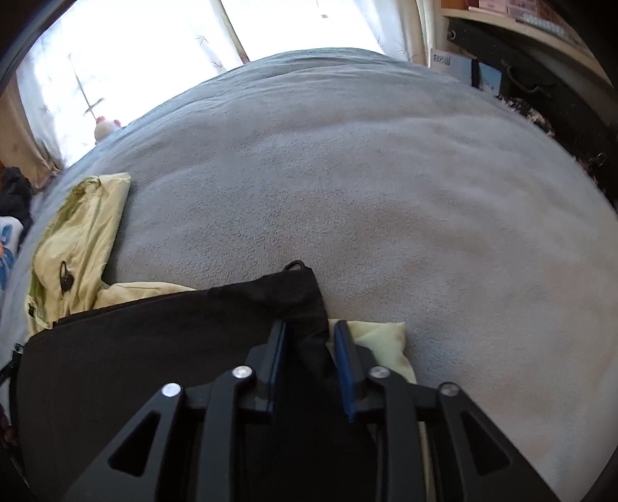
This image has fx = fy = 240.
Does the camera see the spot at x=219, y=325 at a greater distance than the spot at x=357, y=236? (Y/N) Answer: N
Does the camera see the spot at x=256, y=397 at a greater distance than the spot at x=462, y=146? (Y/N) Answer: N
Does the camera see the spot at x=332, y=269 at a greater distance than the spot at x=393, y=138? (Y/N) Answer: N
